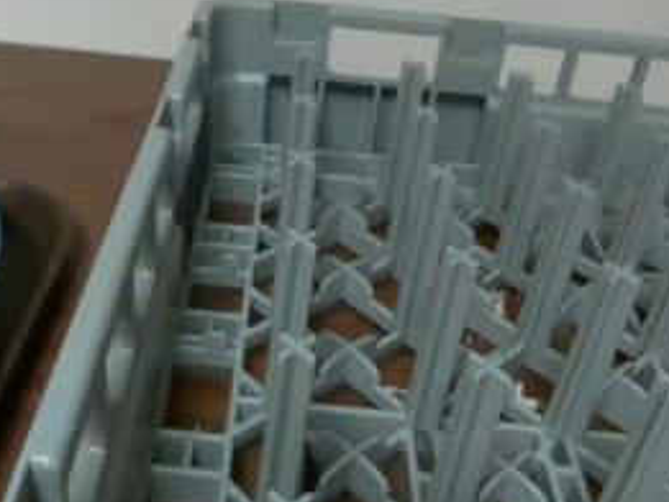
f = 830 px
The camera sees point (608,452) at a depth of 0.321 m.
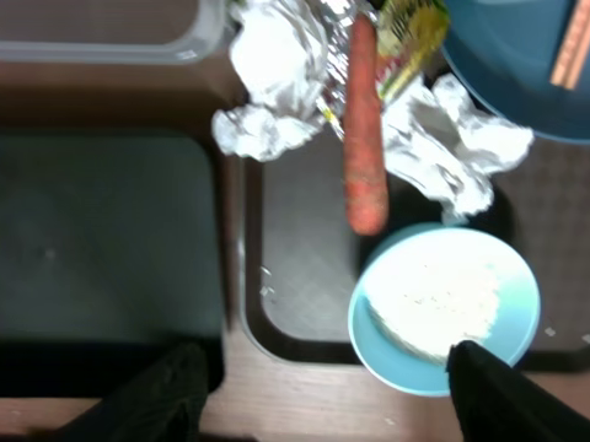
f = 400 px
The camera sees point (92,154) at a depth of 0.271 m.
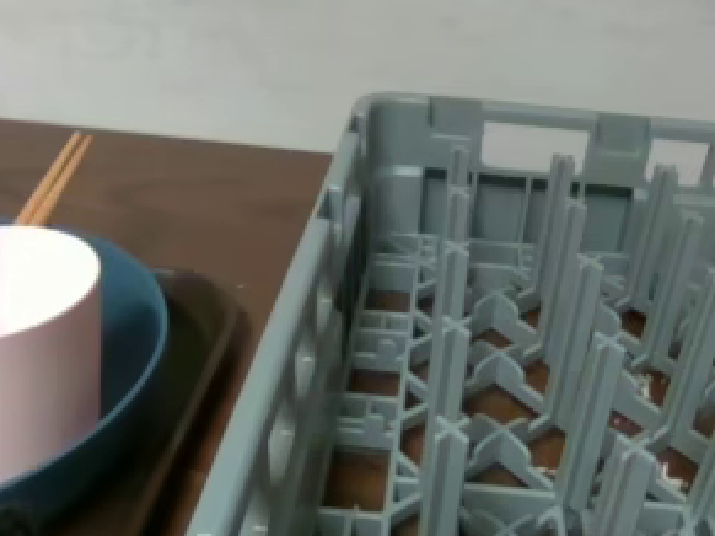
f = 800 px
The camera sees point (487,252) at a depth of 0.452 m.
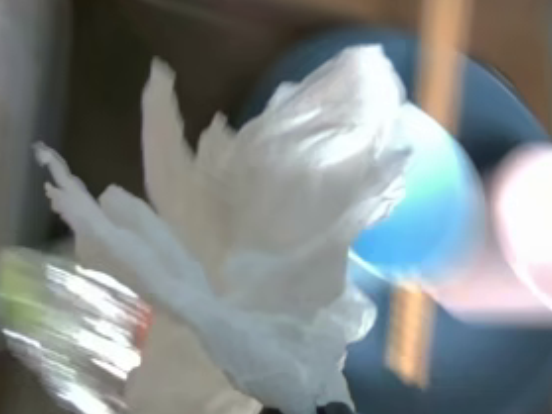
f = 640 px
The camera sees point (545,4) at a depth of 0.462 m.
